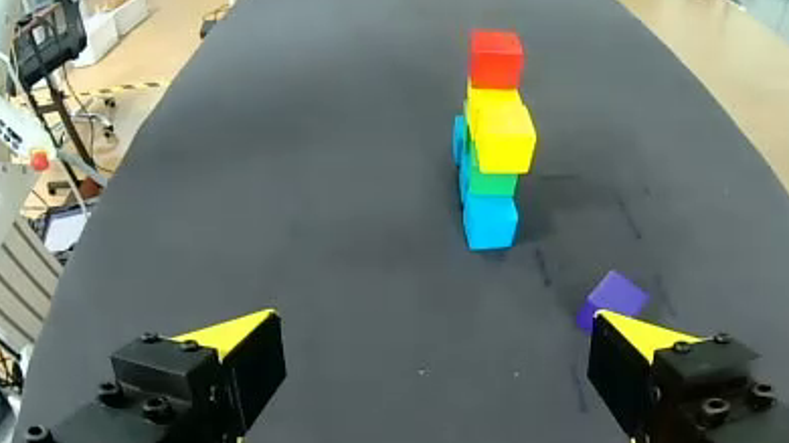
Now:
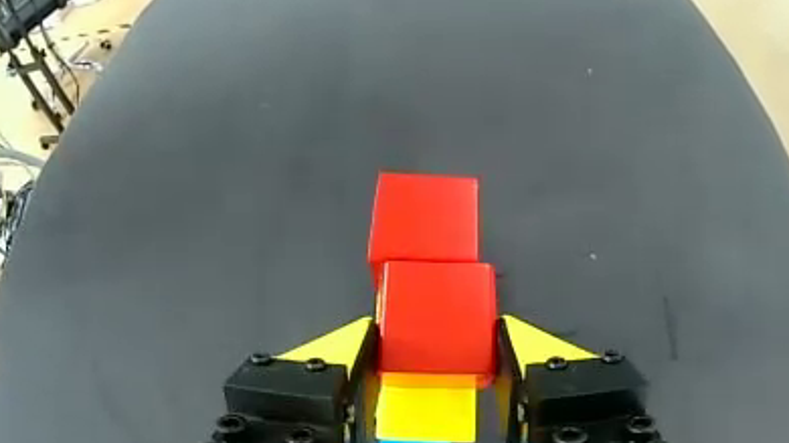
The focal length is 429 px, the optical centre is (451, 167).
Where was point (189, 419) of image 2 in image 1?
[311, 248]
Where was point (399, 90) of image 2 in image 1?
[438, 67]
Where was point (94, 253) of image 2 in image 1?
[212, 165]
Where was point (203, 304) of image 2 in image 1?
[320, 179]
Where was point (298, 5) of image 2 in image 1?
[350, 25]
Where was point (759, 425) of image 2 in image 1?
[727, 238]
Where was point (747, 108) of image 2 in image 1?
[680, 74]
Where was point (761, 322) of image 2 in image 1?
[708, 181]
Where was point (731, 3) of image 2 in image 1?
[690, 45]
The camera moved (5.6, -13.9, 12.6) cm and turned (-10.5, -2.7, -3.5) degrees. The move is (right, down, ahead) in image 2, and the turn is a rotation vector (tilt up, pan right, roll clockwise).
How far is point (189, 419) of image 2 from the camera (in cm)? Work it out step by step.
Match in image 1: (311, 248)
Lens distortion: too large to triangulate
Depth by eye ≈ 16.9 cm
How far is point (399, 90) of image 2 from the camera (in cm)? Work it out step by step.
Match in image 1: (438, 67)
Lens distortion: small
Corrected for the turn = (438, 67) rotated by (10.5, 2.7, 3.5) degrees = (467, -21)
Shift in y = -21 - 90 = -111 px
Pixels from centre = -21 - 167 = -188 px
Depth = (focal length * move down - pixels from centre * move ahead) / shift = (429 * (-13.9) - (-188) * 12.6) / (-111) = (-5963.1 - (-2368.8)) / (-111) = -3594.3 / (-111) = 32.4 cm
